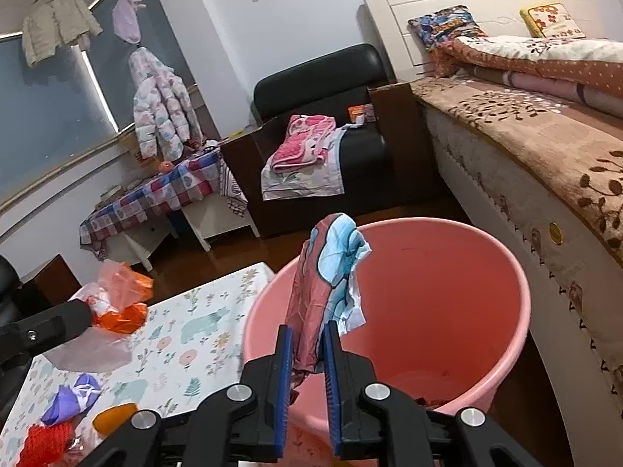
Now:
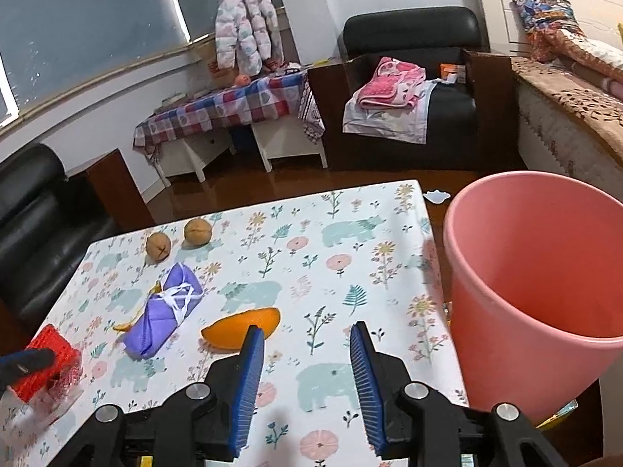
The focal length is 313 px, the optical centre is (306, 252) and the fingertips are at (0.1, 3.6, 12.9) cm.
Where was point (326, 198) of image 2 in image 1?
[187, 296]
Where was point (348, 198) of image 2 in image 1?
[204, 293]
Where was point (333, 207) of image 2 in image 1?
[192, 304]
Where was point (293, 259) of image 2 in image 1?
[159, 358]
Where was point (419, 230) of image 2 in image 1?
[246, 318]
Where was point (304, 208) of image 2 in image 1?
[172, 308]
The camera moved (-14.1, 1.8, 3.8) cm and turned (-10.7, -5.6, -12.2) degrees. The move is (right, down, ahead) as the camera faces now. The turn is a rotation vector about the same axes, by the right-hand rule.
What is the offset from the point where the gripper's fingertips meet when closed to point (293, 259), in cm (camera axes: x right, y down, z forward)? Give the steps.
Match in image 1: (159, 358)
Lens distortion: too large to triangulate
Estimated depth ≈ 31.0 cm
Right of the camera = (x - centre x) · depth / focal length = (293 - 306) · 31.0 / 313 = -1.3 cm
Down from the camera = (y - centre y) · depth / focal length = (259 - 252) · 31.0 / 313 = 0.7 cm
Offset = (right, down, depth) - fingertips = (-1.3, 0.7, 31.0) - (0.1, 3.6, 12.9) = (-1.4, -2.9, 18.1) cm
Between the fingers? no
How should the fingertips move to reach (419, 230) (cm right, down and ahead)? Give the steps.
Match in image 1: (246, 318)
Lens distortion: small
With the camera's turn undone = (246, 318) rotated by (10.7, 5.6, 12.2) degrees = (272, 248)
Disparity in x = 272 - 419 = -147 px
Pixels from centre = 272 - 306 = -34 px
Depth = (focal length · move right - pixels from centre · move ahead) / disparity = (313 · (-14.1) - (-34) · 3.8) / (-147) = (-4413.3 - (-129.2)) / (-147) = -4284.1 / (-147) = 29.1 cm
Right of the camera ≈ 11.1 cm
Down from the camera ≈ -2.1 cm
Offset = (right, down, depth) - fingertips = (11.1, -2.1, 29.1) - (0.1, 3.6, 12.9) = (11.0, -5.7, 16.2) cm
Between the fingers? no
